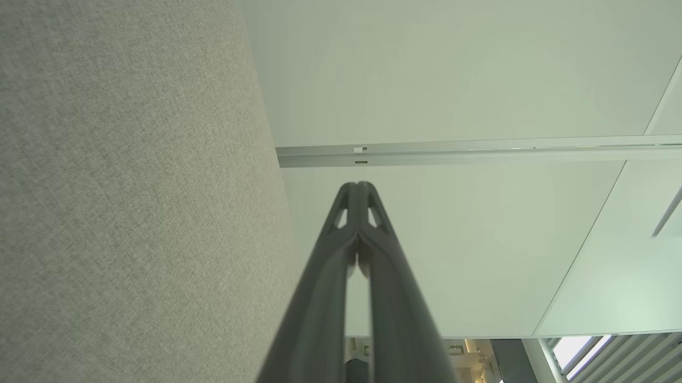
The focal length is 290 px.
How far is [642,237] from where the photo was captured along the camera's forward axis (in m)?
0.90

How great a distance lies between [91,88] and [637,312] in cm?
176.9

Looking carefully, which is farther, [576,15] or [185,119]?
[576,15]

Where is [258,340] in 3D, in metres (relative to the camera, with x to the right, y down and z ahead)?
(-0.099, 0.180, 0.358)

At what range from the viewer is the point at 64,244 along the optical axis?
13.9 cm

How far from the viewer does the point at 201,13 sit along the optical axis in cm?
25.0

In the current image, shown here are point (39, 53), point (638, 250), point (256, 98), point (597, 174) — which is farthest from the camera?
point (638, 250)

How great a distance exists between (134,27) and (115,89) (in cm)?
4.7

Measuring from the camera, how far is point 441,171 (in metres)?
0.82

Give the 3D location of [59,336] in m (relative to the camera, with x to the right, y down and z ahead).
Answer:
(-0.136, 0.071, 0.138)

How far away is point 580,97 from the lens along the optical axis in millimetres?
656

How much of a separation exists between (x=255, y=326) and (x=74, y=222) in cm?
25.5

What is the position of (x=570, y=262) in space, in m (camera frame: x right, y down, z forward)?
(0.817, 0.254, 0.995)

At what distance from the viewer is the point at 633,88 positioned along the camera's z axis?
2.062 feet

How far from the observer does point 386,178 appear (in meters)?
0.85

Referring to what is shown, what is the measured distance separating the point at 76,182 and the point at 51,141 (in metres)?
0.02

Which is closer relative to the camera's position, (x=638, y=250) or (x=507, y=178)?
(x=507, y=178)

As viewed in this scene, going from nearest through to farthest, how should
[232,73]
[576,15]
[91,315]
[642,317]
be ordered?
[91,315], [232,73], [576,15], [642,317]

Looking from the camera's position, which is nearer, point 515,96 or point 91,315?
point 91,315

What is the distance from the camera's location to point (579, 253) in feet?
3.16

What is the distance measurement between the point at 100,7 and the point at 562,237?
1.21 m

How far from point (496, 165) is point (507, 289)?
0.59 m

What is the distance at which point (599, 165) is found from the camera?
2.504ft
